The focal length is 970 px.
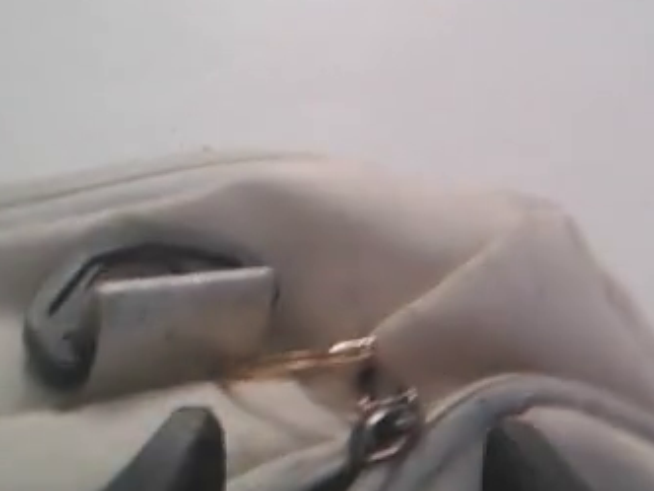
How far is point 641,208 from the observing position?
36.5 cm

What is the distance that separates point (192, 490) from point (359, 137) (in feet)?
0.964

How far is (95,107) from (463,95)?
5.91 inches

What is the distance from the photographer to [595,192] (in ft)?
1.211

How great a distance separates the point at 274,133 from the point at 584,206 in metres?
0.124

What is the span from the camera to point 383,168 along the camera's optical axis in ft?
1.238

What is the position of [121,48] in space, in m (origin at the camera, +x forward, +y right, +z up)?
(0.413, -0.087, 0.083)

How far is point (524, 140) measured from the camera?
382 mm

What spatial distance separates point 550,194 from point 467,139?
4.0 centimetres

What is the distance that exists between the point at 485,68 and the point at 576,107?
0.134 ft

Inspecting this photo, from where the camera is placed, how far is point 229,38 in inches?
16.27

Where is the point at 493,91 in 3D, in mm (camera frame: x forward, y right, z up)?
(394, 68, 63)

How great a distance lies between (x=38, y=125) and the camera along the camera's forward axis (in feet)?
1.295

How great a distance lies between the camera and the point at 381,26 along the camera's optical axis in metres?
0.413

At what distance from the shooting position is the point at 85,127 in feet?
1.290

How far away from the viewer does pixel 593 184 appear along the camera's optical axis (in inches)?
14.59

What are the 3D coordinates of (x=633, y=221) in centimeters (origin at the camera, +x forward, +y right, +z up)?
(36.2, 11.5, 0.9)
